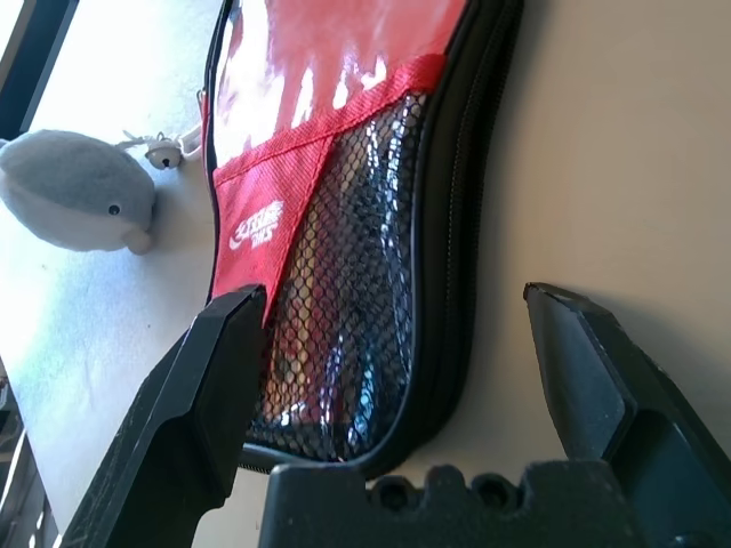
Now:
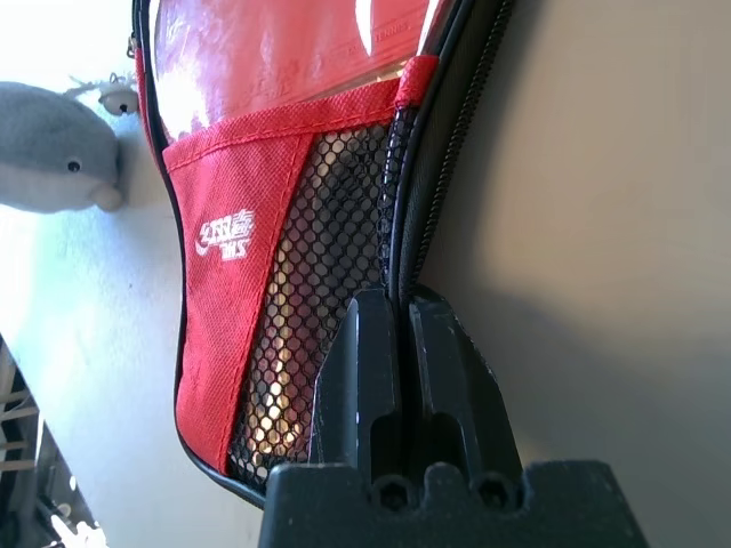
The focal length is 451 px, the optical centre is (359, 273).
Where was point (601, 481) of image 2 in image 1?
on the gripper
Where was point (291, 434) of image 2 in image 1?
hidden
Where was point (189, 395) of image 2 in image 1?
hidden
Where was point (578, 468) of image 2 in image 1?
on the gripper
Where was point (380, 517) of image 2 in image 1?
on the gripper
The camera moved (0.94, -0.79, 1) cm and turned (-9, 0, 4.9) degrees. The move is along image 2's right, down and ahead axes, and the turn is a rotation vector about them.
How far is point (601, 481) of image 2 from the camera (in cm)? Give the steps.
In image 1: it moves with the camera, so can't triangulate
Estimated depth ≈ 5.8 cm
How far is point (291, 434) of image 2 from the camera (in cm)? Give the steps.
In image 1: hidden, so can't triangulate
Estimated depth ≈ 12.9 cm
